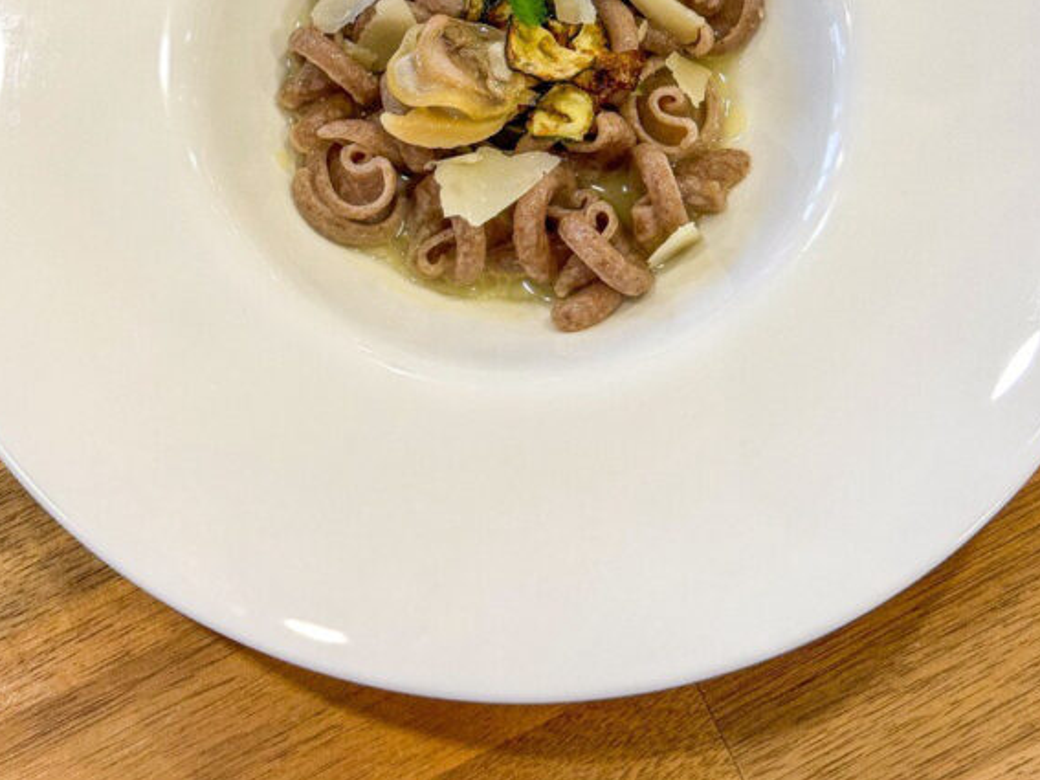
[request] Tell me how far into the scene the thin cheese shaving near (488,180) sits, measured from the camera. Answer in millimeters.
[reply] Seen from the camera, the thin cheese shaving near (488,180) lies at a depth of 565 millimeters.
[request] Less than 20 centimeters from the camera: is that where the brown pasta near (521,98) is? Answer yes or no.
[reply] No
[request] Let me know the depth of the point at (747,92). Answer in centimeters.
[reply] The z-distance from the camera to the point at (747,92) is 58.9 centimeters.
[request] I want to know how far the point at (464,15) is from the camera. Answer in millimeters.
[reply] The camera is separated from the point at (464,15) by 585 millimeters.
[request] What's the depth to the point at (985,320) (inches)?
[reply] Seen from the camera, the point at (985,320) lies at a depth of 20.8 inches.
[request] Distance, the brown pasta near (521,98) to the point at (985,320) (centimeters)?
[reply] The brown pasta near (521,98) and the point at (985,320) are 10.5 centimeters apart.
